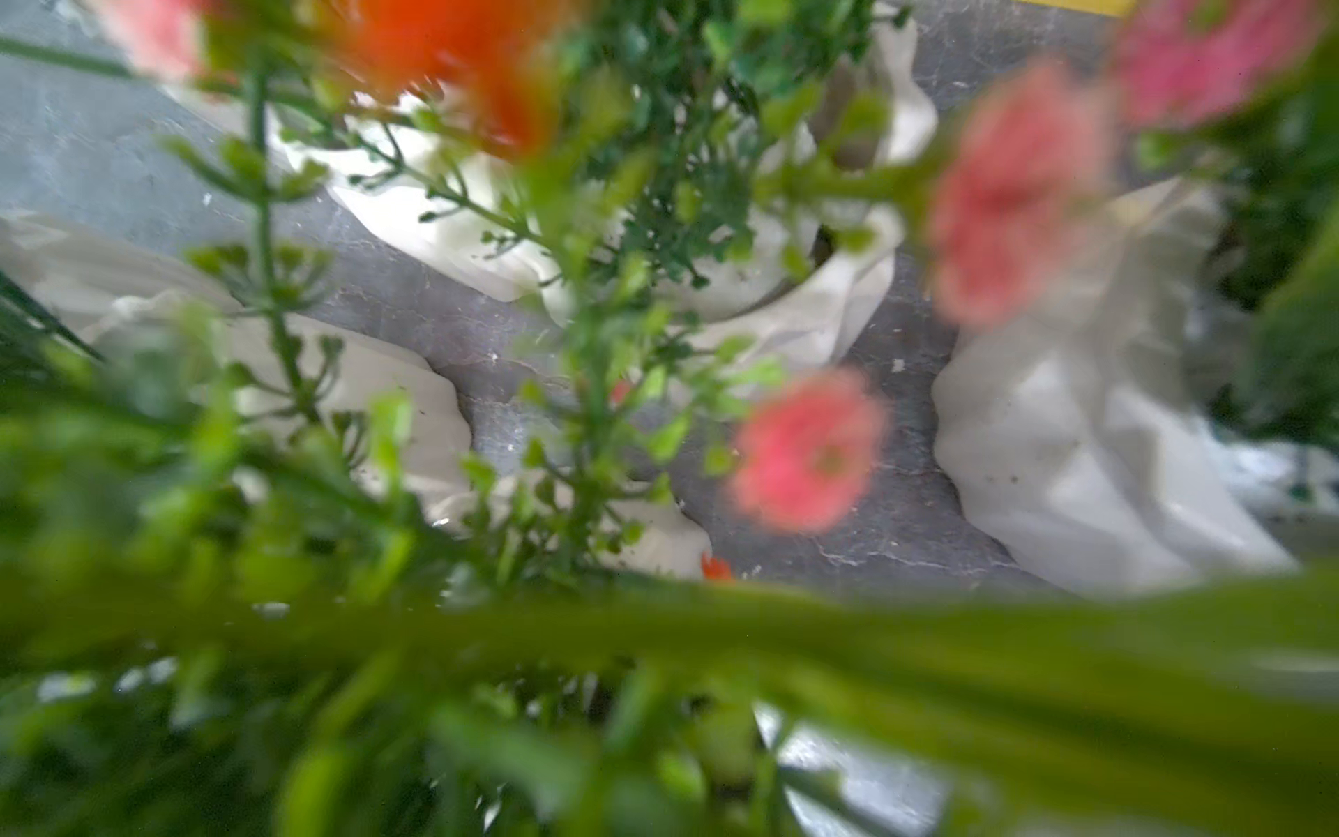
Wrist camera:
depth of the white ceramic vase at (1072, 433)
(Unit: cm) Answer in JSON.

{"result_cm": 8.4}

